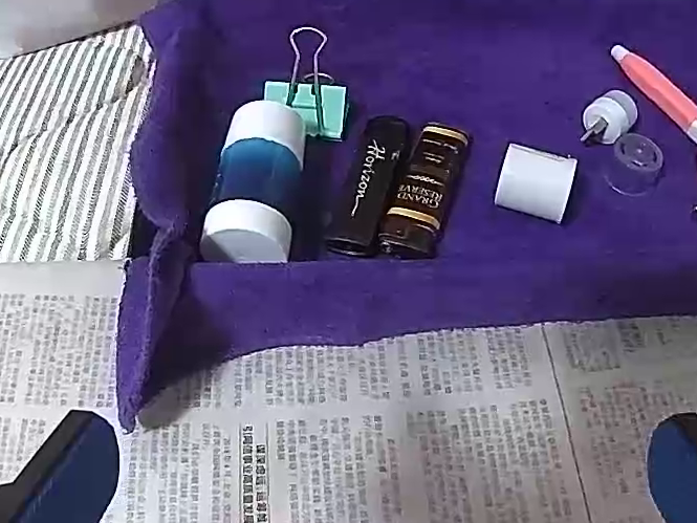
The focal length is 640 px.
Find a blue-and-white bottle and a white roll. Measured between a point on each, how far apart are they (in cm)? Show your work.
Blue-and-white bottle: pixel (256, 178), depth ~ 25.5 cm
White roll: pixel (537, 183), depth ~ 27.1 cm
Difference across the image ~ 11.7 cm
Depth difference = 27.1 - 25.5 = 1.6 cm
Distance = sqrt(difference across the image**2 + depth difference**2) = sqrt(11.7**2 + 1.6**2) = 11.8 cm
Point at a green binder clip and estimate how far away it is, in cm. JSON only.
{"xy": [313, 105], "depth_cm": 31.2}
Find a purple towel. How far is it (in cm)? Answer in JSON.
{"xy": [479, 283], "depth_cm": 23.3}
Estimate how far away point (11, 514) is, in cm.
7.2
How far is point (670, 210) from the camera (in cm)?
29.6
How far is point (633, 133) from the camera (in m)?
0.303
